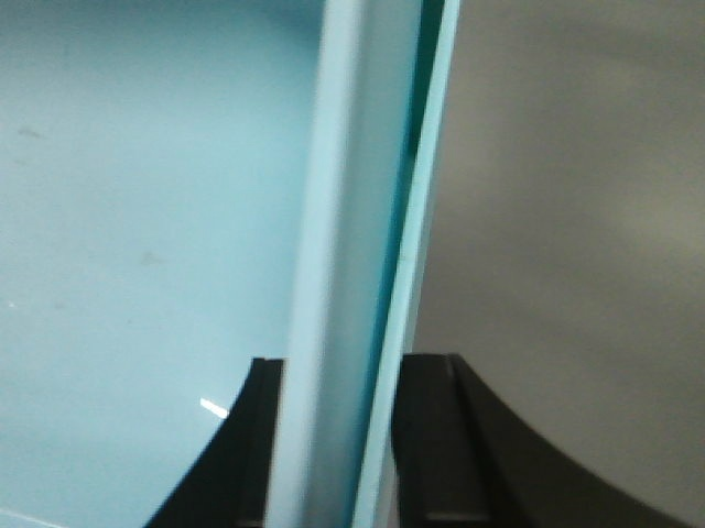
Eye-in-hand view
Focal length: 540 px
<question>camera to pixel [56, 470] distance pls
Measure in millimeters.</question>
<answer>About 206 mm</answer>
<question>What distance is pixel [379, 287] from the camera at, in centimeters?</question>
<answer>About 11.8 cm</answer>
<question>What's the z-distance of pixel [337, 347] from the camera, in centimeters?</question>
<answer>About 9.1 cm</answer>
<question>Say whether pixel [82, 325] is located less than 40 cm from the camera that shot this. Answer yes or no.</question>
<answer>Yes</answer>
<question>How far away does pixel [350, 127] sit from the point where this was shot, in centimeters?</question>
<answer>About 8.7 cm</answer>
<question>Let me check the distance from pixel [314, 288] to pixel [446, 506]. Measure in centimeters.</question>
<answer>About 3.6 cm</answer>
